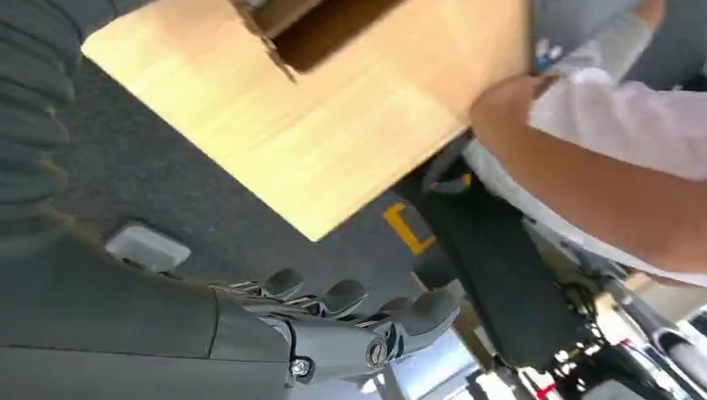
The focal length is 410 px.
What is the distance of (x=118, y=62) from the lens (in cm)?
33.7

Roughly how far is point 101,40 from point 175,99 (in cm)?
7.8

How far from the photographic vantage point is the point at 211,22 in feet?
1.166

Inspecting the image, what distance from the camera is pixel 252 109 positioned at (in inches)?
17.01

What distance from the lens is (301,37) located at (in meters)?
0.296

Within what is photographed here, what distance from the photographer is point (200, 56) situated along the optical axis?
36.9cm

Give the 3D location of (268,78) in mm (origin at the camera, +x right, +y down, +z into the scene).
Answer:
(-88, -126, 418)

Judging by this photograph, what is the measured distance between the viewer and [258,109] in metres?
0.435

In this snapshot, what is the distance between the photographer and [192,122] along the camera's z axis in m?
0.407

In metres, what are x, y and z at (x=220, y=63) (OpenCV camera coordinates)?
(-0.127, -0.131, 0.383)

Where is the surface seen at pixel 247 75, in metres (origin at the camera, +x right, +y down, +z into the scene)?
(-0.107, -0.125, 0.404)

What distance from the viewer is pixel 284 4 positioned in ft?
0.882

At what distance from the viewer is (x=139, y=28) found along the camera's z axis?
0.330 metres
